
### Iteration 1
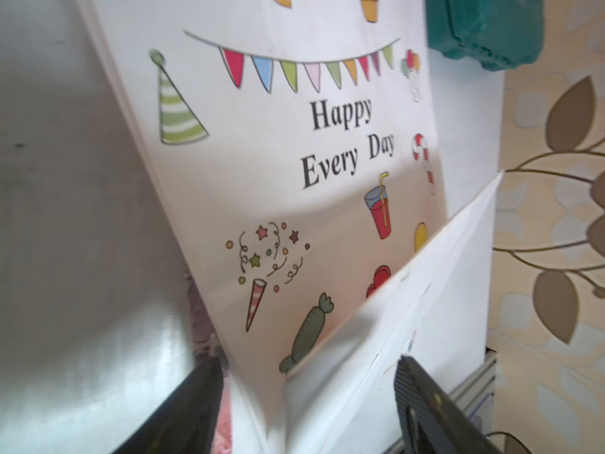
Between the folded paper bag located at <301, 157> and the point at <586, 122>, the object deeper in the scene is the point at <586, 122>.
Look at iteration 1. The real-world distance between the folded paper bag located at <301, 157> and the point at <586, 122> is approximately 52.9 cm.
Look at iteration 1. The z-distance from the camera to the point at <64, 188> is 9.9 cm.

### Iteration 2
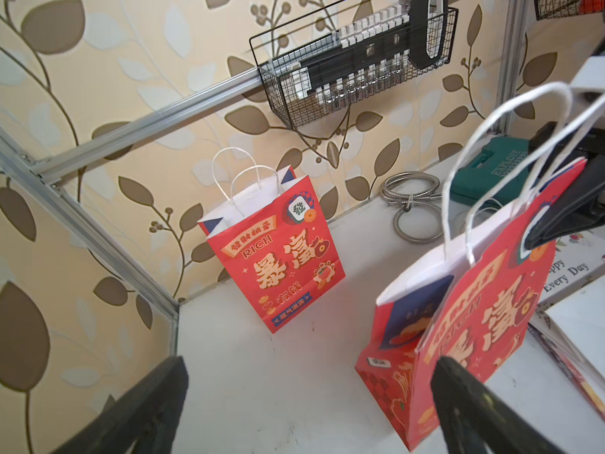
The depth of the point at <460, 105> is 75.8 cm.
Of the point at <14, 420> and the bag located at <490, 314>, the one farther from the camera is the point at <14, 420>.
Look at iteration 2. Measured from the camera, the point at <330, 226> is 75.1 cm away.

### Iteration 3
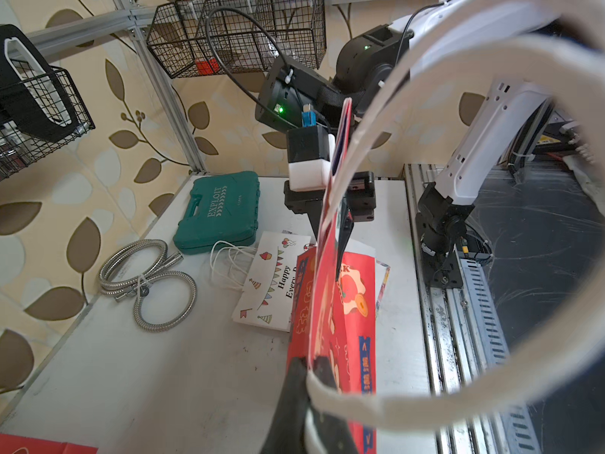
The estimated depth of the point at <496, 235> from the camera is 56.2 cm.

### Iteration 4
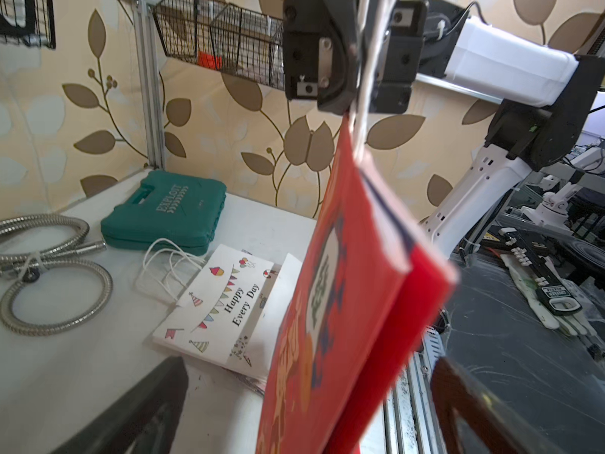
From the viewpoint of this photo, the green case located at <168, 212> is 53.8 cm away.
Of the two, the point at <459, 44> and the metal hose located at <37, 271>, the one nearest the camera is the point at <459, 44>.
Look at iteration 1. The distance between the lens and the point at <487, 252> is 39.8 cm.

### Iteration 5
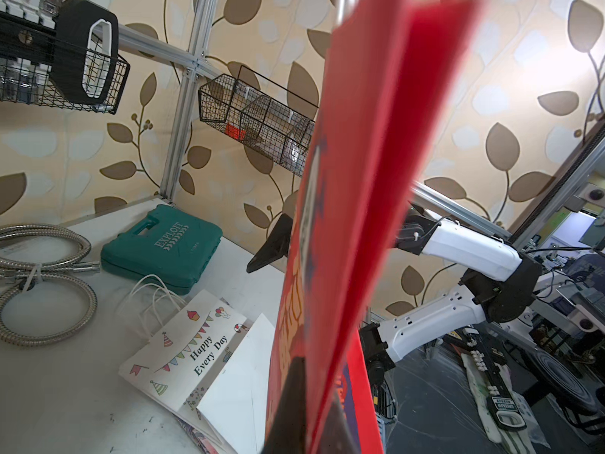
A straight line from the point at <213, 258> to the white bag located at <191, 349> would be 29.2 cm long.
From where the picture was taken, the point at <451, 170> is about 67.1 cm away.
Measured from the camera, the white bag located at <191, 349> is 47.2 cm away.
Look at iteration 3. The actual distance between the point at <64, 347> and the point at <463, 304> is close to 78.0 cm.

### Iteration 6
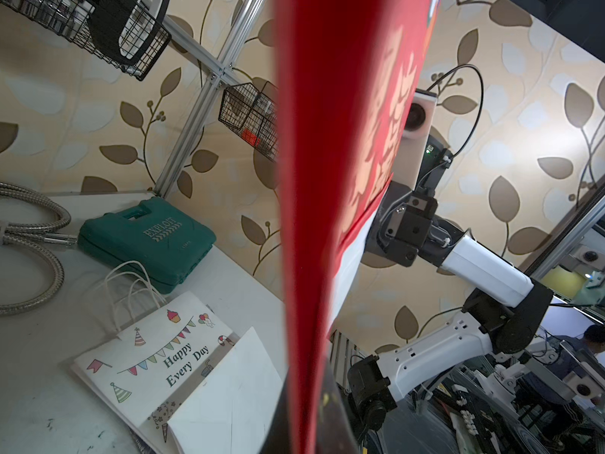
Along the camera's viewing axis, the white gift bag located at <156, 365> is 37.5 cm out.
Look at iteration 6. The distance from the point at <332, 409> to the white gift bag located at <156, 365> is 40.5 cm.
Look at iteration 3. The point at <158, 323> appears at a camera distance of 52.2 cm.
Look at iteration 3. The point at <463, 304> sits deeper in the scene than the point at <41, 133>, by 9.5 cm.
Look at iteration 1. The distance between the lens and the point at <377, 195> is 18.3 cm.
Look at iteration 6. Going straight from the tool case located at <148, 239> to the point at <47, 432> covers 31.2 cm.
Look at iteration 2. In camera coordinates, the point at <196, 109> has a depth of 53.6 cm.
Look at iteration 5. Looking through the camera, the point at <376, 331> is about 53.3 cm away.
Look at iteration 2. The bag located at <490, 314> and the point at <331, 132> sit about 54.5 cm from each other.
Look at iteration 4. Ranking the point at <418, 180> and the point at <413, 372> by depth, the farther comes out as the point at <418, 180>.
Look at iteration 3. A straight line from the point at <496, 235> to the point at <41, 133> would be 84.8 cm long.
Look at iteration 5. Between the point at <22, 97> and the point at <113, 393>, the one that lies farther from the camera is the point at <113, 393>.
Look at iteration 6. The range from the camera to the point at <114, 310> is 42.4 cm.
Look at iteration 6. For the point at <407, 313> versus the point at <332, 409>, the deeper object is the point at <407, 313>.
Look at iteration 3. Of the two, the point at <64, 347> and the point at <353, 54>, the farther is the point at <64, 347>.
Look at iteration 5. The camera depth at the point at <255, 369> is 46.8 cm.
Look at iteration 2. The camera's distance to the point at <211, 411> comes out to 48.7 cm.
